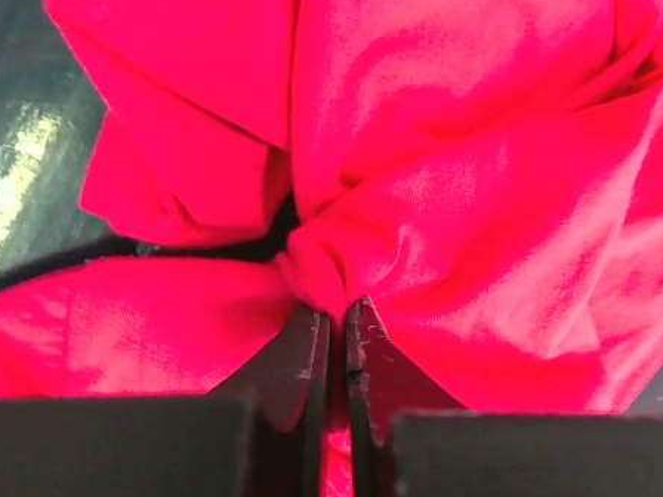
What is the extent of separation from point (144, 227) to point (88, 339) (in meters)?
0.031

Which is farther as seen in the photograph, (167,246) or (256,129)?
(167,246)

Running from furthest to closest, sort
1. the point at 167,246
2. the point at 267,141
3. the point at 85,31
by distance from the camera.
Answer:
the point at 167,246, the point at 267,141, the point at 85,31

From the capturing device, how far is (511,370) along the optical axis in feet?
0.489

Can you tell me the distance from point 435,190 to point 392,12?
0.041 metres

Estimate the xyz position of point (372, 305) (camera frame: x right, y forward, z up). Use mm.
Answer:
(9, 122, -12)

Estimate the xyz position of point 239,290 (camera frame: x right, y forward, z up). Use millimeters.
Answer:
(-23, 143, -10)

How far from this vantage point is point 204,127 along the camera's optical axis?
129 mm

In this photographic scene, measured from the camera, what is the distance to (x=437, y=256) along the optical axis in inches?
5.34

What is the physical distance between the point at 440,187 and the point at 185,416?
0.341 ft

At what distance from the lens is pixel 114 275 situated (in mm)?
147

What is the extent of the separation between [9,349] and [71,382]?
0.017 meters

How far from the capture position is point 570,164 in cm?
13.6

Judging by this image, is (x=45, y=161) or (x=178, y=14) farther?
(x=45, y=161)

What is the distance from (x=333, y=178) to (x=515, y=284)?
0.050 meters

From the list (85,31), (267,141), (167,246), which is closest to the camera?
(85,31)

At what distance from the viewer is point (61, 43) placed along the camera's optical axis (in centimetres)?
13.8

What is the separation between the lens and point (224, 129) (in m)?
0.130

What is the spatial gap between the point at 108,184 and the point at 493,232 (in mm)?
96

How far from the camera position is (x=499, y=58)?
0.473 ft

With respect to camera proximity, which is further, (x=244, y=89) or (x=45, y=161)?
(x=45, y=161)

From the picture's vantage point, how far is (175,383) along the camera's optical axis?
0.472 ft

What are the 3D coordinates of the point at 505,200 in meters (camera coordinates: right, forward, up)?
(0.042, 0.137, 0.012)
